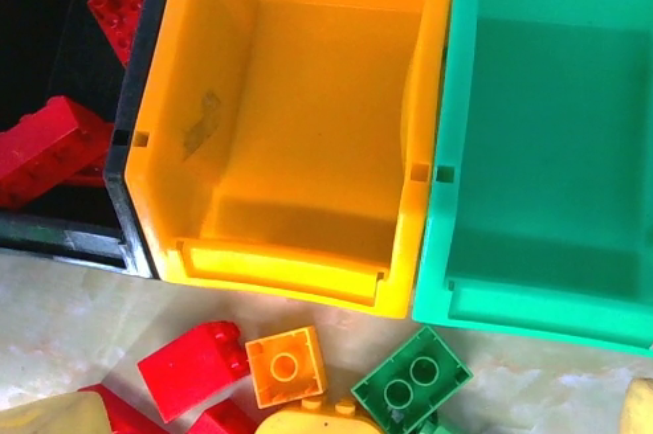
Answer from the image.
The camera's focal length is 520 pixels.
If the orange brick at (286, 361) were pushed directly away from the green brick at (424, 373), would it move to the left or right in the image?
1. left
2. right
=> 1
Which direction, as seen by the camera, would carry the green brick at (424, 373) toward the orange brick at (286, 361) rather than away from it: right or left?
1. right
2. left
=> 2
